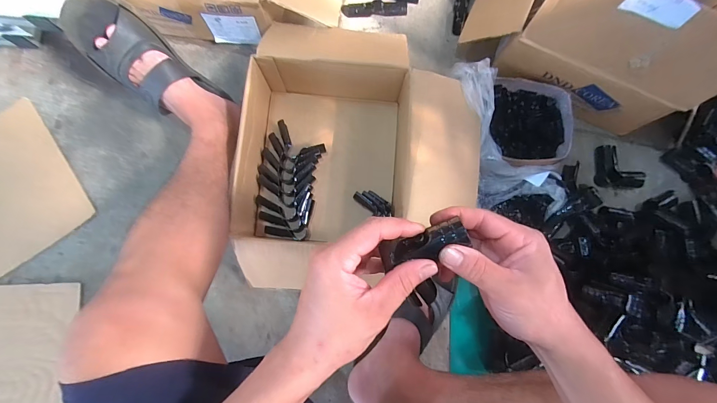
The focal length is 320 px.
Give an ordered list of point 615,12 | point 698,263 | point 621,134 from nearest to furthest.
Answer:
1. point 615,12
2. point 698,263
3. point 621,134

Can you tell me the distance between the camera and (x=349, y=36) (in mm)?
638

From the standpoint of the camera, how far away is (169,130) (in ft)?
2.203

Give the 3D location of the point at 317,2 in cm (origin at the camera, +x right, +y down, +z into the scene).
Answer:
(-8.2, -40.1, 65.2)

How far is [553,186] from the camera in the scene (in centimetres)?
61.3

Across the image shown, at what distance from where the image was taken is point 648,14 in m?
0.479

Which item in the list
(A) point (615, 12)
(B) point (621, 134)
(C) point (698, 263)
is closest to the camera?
(A) point (615, 12)

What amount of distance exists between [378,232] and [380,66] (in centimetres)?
44.1

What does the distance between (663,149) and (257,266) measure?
86.0 centimetres

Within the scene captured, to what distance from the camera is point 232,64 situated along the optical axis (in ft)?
2.311

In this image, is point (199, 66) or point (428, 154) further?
point (199, 66)

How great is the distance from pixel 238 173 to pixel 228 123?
0.119 meters

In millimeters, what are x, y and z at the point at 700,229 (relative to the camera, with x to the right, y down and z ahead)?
(663, 55, 625)

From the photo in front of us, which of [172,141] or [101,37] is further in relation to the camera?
[172,141]

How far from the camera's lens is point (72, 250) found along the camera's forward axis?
0.640 meters

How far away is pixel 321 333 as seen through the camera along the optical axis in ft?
0.819

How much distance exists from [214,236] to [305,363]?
0.249 metres

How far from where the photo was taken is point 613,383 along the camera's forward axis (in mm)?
257

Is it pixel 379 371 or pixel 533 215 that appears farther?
pixel 533 215

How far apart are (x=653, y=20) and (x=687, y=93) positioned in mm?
149

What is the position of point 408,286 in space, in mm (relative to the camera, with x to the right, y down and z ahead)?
(41, 70, 266)

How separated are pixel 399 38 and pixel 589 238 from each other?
1.715 ft

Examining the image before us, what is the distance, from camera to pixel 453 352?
62.1cm
